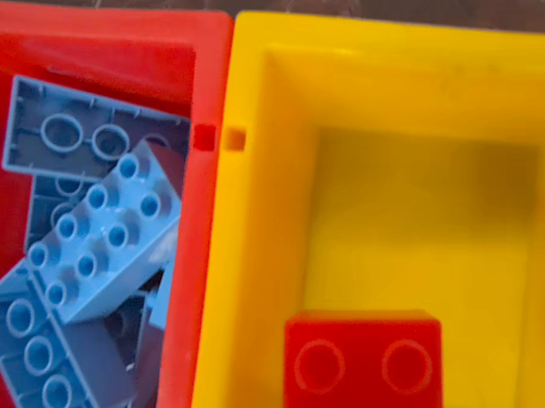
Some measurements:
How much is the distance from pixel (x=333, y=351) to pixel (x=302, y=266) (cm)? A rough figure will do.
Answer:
10
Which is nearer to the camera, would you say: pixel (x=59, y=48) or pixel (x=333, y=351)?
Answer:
pixel (x=333, y=351)
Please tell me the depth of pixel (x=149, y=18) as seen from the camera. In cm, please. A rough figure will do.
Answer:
13
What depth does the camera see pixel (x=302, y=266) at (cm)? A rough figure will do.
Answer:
18
